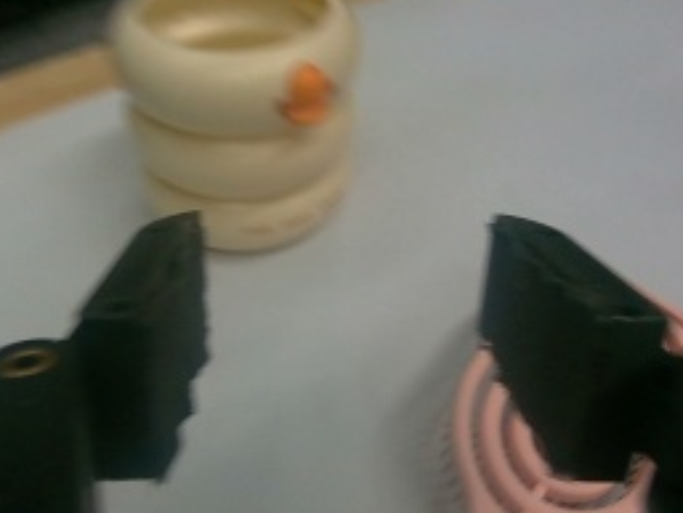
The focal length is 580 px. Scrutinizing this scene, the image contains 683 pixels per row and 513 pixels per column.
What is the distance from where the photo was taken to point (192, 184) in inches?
9.17

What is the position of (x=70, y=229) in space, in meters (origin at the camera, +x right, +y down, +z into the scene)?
(-0.131, -0.013, 0.267)

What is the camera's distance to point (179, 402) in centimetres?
8.4

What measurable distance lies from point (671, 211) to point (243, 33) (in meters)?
0.230

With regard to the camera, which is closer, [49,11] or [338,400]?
[338,400]

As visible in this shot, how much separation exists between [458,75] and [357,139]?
100 millimetres

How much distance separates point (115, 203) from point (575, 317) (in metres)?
0.251

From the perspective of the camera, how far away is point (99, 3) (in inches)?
68.09

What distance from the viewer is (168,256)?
0.085 meters

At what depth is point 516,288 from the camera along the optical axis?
9.2cm

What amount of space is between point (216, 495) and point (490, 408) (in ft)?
0.309

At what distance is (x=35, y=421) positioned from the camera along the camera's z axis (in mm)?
59

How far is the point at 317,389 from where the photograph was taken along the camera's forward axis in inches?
8.73

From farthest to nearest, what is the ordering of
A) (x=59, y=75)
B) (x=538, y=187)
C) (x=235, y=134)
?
(x=59, y=75) > (x=538, y=187) > (x=235, y=134)

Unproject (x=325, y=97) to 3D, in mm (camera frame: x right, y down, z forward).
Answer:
(-6, -59, 211)

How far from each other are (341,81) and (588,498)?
0.525 feet

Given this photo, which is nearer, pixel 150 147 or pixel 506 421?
pixel 506 421

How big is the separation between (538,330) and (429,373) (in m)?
0.148

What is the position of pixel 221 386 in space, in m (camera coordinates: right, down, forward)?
(-0.046, 0.050, 0.219)

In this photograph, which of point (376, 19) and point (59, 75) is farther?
point (376, 19)

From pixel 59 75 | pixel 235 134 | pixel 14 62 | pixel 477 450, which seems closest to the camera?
pixel 477 450

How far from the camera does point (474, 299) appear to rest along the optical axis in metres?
0.257

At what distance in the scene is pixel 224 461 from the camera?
20.0 centimetres
